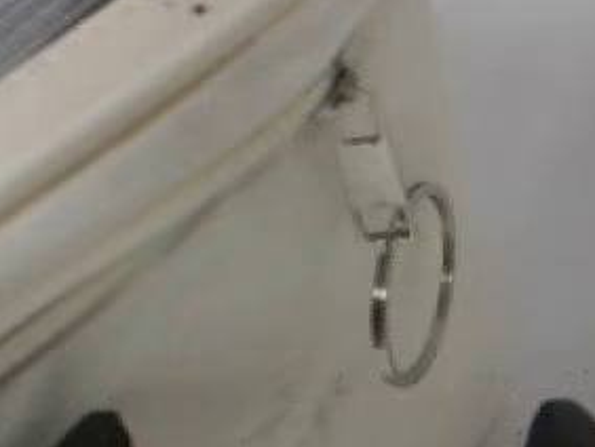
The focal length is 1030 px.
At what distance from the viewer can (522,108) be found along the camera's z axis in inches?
10.11

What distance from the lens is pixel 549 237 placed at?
234mm

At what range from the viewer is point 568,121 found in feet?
0.823

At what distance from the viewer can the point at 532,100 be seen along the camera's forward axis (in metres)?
0.257

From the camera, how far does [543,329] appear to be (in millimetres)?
222

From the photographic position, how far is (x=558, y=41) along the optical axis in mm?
265
